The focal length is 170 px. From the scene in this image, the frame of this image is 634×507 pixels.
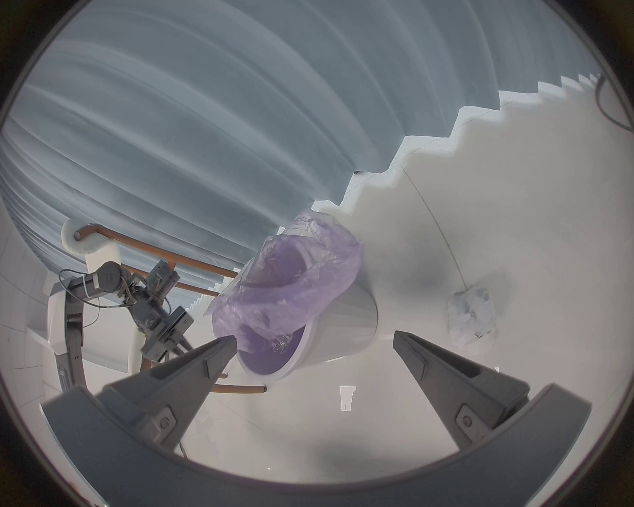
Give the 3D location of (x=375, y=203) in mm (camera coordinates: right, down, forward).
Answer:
(170, -146, 466)

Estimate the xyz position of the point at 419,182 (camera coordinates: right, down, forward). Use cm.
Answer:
(27.0, -18.7, 38.7)

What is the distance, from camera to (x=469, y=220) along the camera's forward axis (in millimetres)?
279

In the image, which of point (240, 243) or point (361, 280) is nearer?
point (361, 280)

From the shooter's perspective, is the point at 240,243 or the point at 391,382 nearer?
the point at 391,382

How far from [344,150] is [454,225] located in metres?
0.346

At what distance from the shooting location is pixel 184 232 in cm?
59.0

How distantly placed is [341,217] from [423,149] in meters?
0.331

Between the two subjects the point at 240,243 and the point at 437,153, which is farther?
the point at 240,243

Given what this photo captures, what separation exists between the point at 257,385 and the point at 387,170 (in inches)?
34.49

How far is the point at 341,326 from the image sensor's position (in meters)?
0.235

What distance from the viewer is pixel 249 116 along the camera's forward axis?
0.968 ft

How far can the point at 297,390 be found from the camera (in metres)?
0.412

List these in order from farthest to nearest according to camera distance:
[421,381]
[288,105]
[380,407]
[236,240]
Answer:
[236,240]
[288,105]
[380,407]
[421,381]

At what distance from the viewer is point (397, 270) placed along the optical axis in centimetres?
36.1

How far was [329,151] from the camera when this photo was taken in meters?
0.436

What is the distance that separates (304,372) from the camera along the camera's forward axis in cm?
42.1

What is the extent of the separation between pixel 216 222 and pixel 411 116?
2.310 feet

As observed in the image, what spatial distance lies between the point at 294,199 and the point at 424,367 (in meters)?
0.596

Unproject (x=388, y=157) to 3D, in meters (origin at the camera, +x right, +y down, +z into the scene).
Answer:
(0.201, -0.269, 0.418)

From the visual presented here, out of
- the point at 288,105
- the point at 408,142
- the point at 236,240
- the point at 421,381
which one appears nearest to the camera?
the point at 421,381

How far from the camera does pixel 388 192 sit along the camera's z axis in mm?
448

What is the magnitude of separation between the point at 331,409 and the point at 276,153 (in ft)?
2.094
